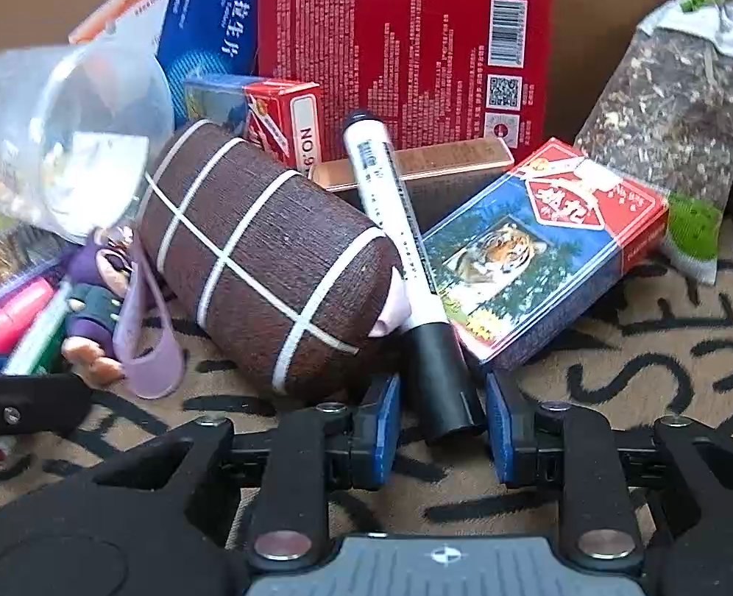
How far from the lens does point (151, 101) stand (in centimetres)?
24.1

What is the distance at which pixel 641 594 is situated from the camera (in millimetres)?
47

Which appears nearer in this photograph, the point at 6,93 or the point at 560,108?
the point at 6,93

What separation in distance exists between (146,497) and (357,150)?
155 mm

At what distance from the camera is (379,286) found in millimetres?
153

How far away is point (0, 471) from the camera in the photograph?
0.158 m

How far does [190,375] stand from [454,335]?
9.3 cm

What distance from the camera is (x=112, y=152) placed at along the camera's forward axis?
250 mm

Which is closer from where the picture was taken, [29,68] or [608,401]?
[608,401]

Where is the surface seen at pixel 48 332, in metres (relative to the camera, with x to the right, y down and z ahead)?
(-0.129, 0.016, 0.196)

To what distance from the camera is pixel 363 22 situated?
223 millimetres

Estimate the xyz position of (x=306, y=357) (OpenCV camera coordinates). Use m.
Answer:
(-0.017, 0.017, 0.153)

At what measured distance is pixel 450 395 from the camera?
0.493 ft

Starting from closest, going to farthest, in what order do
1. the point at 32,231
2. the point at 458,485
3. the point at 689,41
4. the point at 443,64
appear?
the point at 458,485
the point at 689,41
the point at 443,64
the point at 32,231

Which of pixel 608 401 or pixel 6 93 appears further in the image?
pixel 6 93

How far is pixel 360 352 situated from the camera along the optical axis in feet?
0.510

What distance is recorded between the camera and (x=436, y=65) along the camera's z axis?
0.223 metres

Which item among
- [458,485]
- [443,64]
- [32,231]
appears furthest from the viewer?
[32,231]

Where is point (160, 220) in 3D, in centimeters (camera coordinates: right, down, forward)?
(-8.2, -2.9, 20.7)

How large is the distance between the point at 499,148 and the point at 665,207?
76 millimetres

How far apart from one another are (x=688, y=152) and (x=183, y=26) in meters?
0.252

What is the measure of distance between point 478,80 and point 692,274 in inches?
4.87

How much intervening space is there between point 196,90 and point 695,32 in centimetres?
23.2
